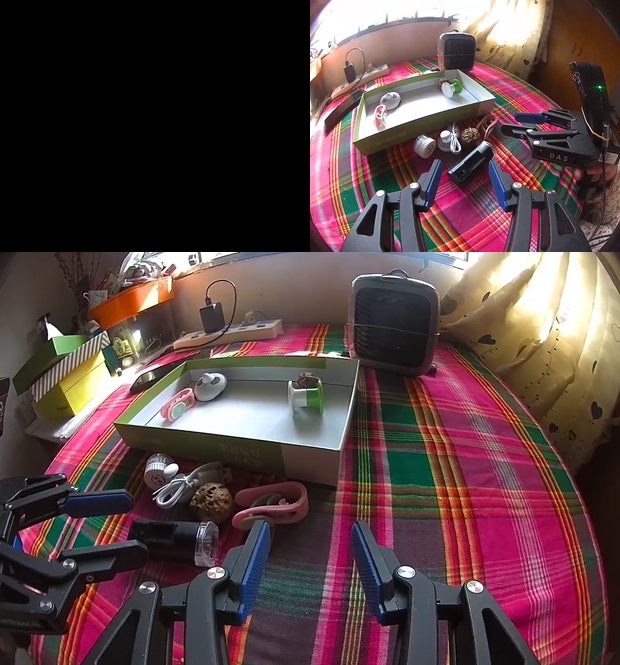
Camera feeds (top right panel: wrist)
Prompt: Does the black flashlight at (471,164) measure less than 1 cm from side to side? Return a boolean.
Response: false

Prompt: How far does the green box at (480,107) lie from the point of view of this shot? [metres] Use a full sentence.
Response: From the lens, the green box at (480,107) is about 0.198 m away.

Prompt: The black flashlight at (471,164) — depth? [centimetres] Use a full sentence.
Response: The black flashlight at (471,164) is at a depth of 13.3 cm.

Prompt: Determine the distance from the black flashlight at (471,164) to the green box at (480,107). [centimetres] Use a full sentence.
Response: The 3D distance between the black flashlight at (471,164) and the green box at (480,107) comes to 10.4 cm.

